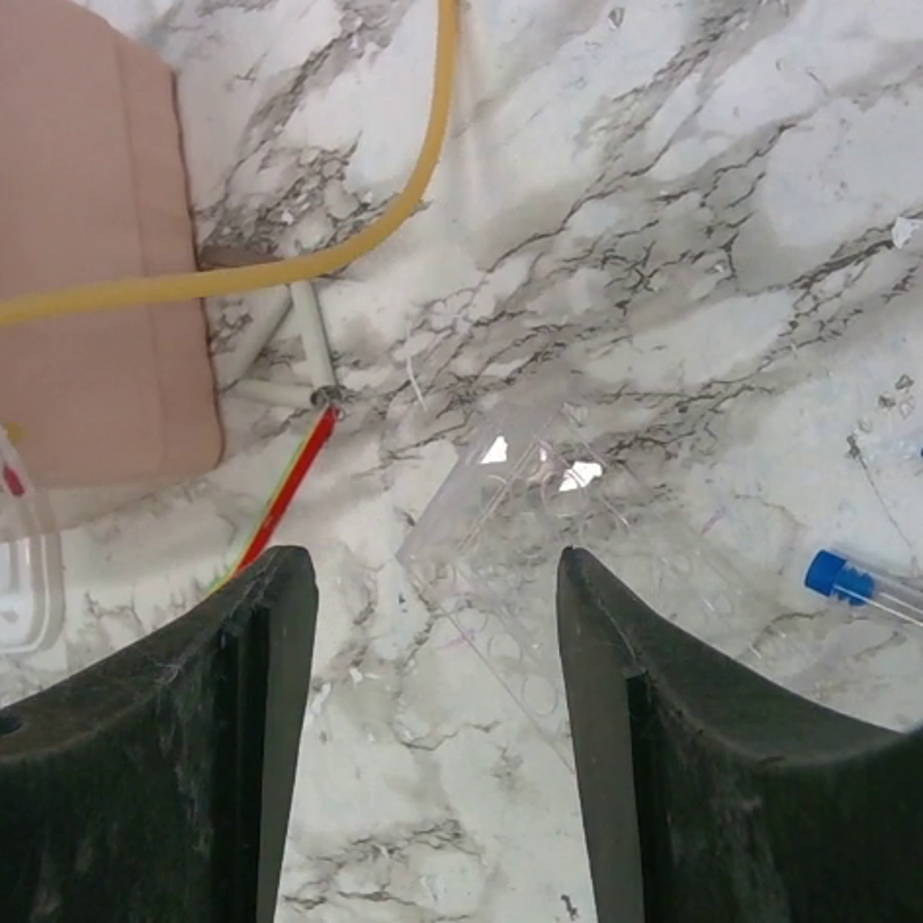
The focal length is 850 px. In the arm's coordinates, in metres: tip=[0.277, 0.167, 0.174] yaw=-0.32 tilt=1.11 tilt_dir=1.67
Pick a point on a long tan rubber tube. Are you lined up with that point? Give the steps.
Long tan rubber tube: pixel (137, 292)
Going straight down, the gripper lands at: (760, 548)
Offset right in the picture ~ -0.271 m
Offset up in the picture ~ 0.121 m
Picture right, in the arm's axes = (cos(yaw), sin(yaw)) = (cos(-0.32), sin(-0.32)) = (0.949, -0.315)
Picture up, in the arm's axes = (-sin(yaw), cos(yaw)) = (0.315, 0.949)
Move = offset right * picture right + offset up * picture up = -0.271 * (0.949, -0.315) + 0.121 * (0.315, 0.949) = (-0.219, 0.200) m
Goal = tip + move = (0.277, 0.167) + (-0.219, 0.200) = (0.058, 0.367) m
Length of the move = sqrt((-0.219)**2 + 0.200**2) = 0.297 m
Lined up (within 0.02 m)? 0.297 >= 0.02, so no
